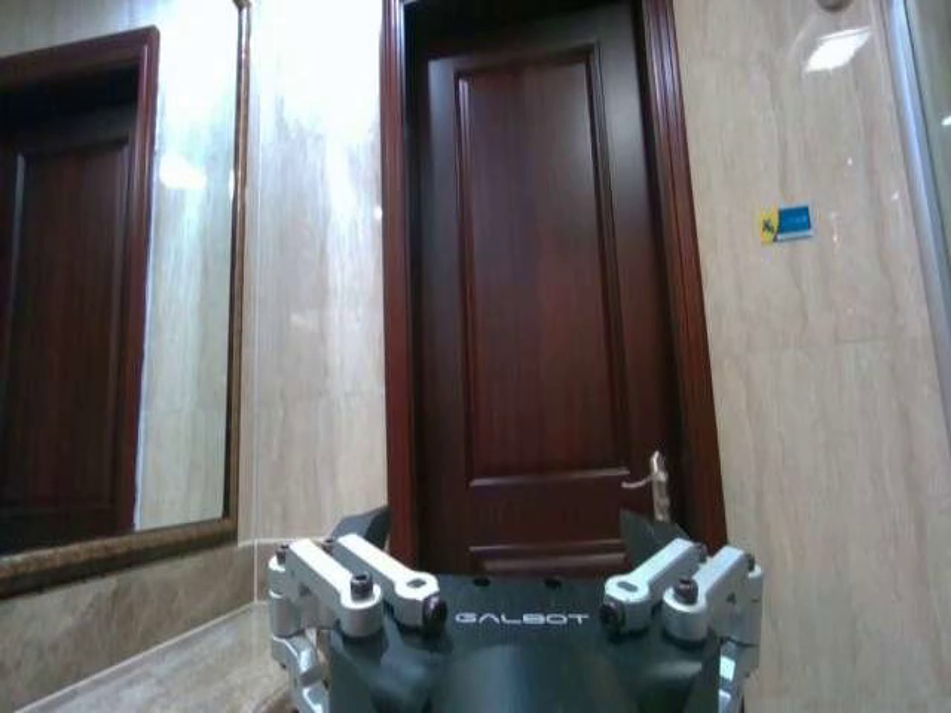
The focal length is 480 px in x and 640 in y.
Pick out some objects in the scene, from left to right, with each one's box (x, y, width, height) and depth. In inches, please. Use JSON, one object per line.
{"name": "framed wall mirror", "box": [0, 0, 250, 597], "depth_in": 62.8}
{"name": "dark brown wooden door", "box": [0, 107, 138, 444], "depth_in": 62.9}
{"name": "dark brown wooden door", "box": [413, 4, 265, 569], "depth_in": 53.3}
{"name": "blue and yellow sticker", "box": [761, 205, 52, 40], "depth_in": 47.8}

